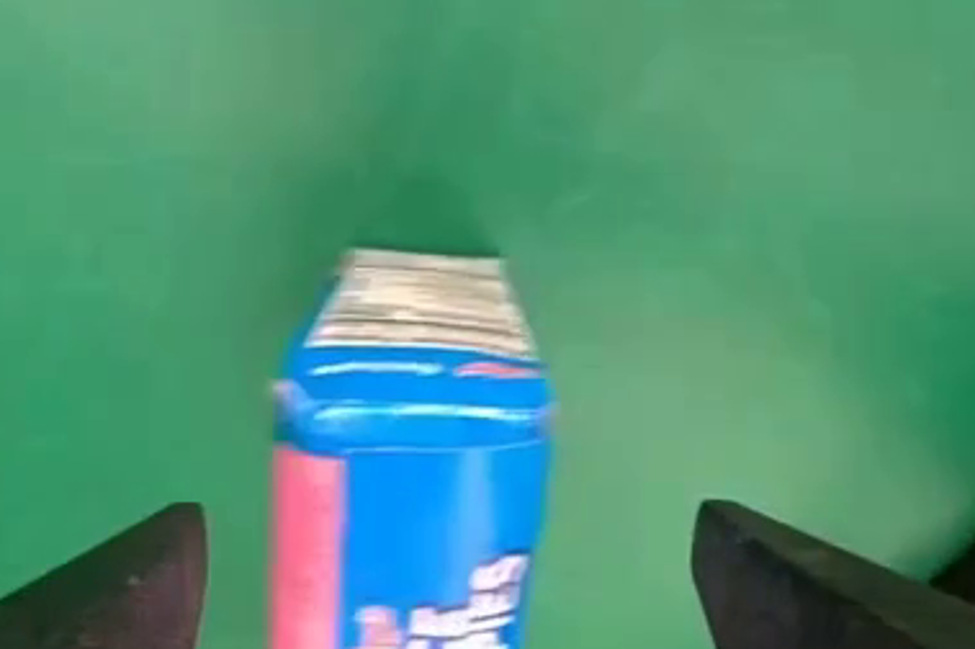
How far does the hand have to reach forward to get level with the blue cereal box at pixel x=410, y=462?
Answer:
1.1 centimetres
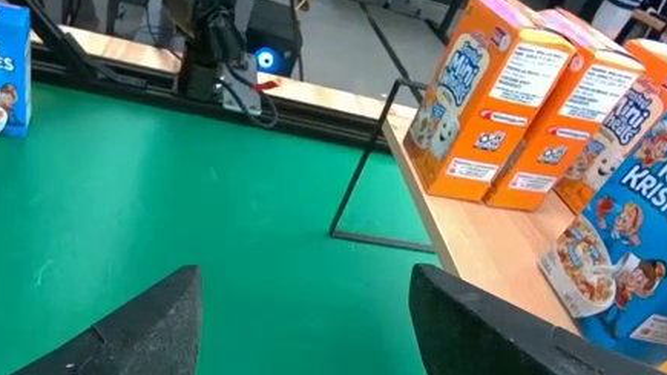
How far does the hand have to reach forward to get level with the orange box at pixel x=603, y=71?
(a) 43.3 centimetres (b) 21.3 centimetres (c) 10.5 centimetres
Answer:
(b) 21.3 centimetres
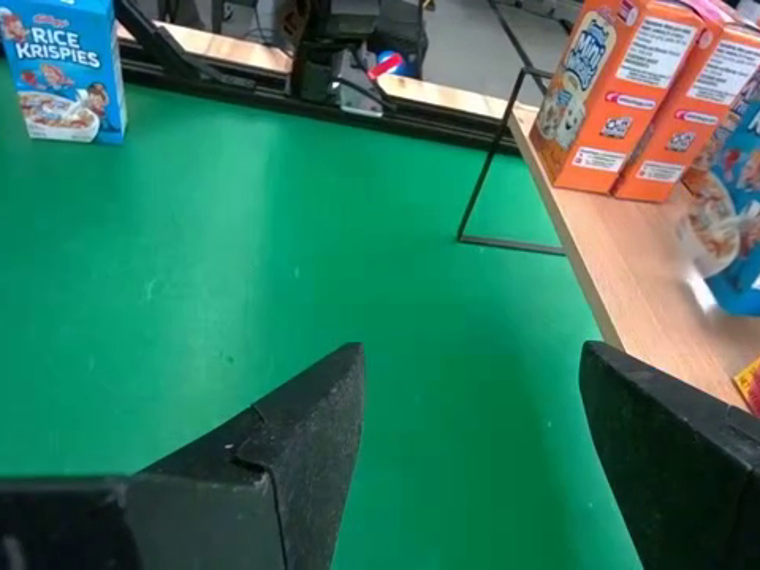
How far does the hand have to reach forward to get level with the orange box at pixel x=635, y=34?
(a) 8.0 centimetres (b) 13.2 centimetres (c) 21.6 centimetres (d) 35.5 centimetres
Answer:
(c) 21.6 centimetres
